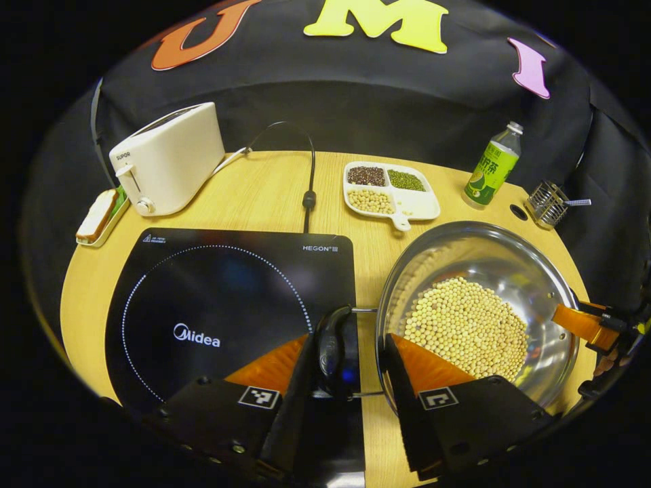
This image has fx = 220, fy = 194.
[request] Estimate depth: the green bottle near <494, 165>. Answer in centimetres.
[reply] ~27.5 centimetres.
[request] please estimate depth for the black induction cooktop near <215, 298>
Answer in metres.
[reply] ~0.168 metres.
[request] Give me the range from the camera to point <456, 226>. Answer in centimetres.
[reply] ~20.2 centimetres.
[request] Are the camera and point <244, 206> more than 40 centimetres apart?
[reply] No.
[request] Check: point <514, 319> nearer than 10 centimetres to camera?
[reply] No.
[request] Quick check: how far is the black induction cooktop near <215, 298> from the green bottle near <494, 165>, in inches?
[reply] ~18.1 inches.
